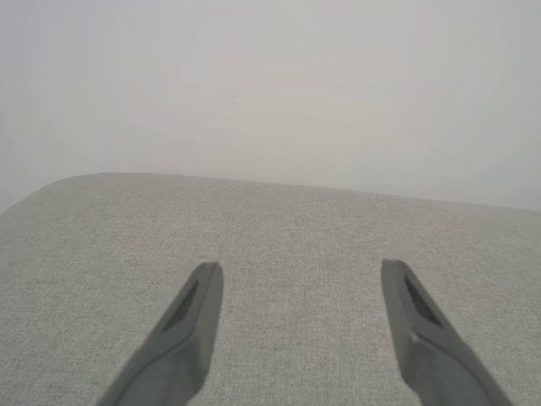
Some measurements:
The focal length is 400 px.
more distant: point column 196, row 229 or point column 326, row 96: Point column 326, row 96
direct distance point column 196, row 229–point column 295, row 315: 0.153 m
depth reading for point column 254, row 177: 0.726 m
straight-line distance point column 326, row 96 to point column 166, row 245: 0.395 m
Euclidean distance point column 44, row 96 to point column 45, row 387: 0.577 m
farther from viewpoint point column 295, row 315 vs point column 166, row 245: Point column 166, row 245
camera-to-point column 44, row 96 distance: 0.690 m
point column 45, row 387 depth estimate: 0.250 m
